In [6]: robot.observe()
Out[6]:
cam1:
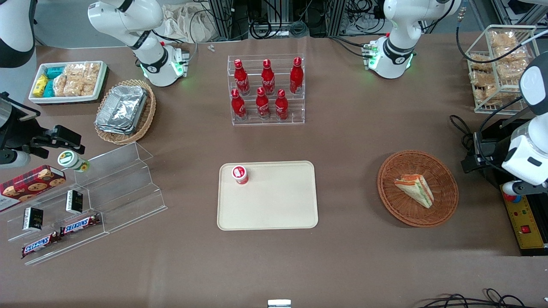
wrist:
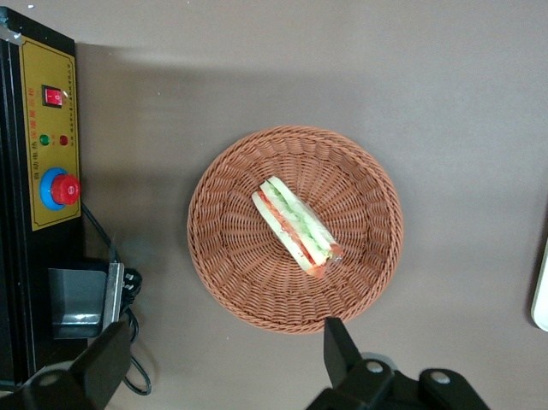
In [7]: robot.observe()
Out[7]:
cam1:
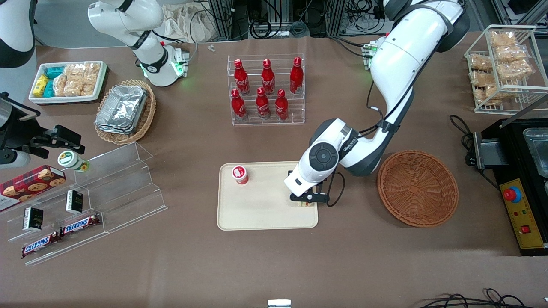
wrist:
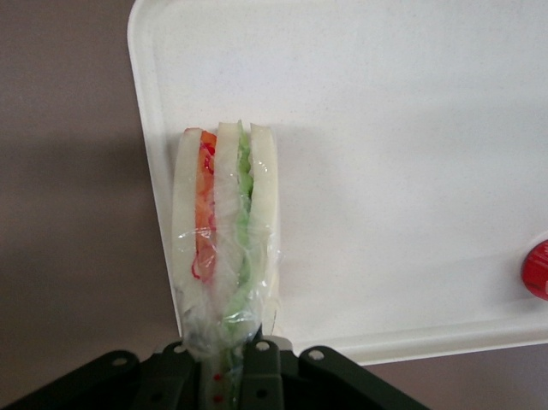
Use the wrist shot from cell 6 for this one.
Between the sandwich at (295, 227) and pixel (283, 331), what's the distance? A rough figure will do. About 0.17 metres, straight-line.
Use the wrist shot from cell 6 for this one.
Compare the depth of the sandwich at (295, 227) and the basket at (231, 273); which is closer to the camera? The closer one is the sandwich.
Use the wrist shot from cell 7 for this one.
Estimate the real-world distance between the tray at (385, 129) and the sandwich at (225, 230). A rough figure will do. The distance is about 0.14 metres.
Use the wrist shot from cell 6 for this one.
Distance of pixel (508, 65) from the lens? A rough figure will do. Pixel (508, 65) sits about 0.45 metres away.
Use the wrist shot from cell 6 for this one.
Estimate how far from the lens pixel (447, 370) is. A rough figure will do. It's about 0.10 metres away.
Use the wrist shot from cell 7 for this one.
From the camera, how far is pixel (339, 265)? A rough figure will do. Somewhere near 0.24 metres.
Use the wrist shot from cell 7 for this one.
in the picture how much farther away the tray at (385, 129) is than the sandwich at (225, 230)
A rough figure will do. Approximately 0.08 metres.
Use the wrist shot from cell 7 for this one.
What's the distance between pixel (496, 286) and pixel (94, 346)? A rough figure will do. Looks like 0.31 metres.
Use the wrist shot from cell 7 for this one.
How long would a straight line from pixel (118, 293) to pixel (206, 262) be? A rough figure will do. approx 0.14 metres
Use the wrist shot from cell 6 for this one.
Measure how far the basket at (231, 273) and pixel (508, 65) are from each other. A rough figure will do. 0.48 metres or so.
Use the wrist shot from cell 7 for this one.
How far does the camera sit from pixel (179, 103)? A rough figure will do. Somewhere near 0.20 metres.
